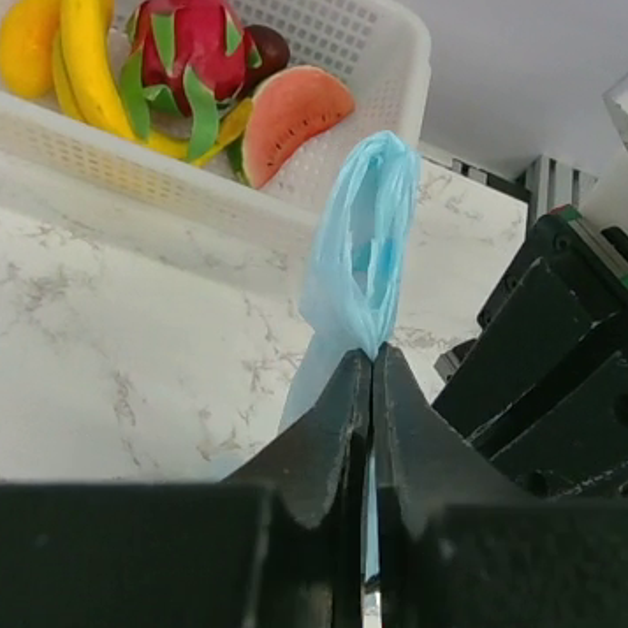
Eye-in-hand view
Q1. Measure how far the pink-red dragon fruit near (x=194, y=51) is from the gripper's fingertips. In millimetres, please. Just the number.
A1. 427

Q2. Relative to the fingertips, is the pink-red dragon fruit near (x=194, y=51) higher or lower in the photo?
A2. higher

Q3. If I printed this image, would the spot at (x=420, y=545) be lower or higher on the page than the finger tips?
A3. lower

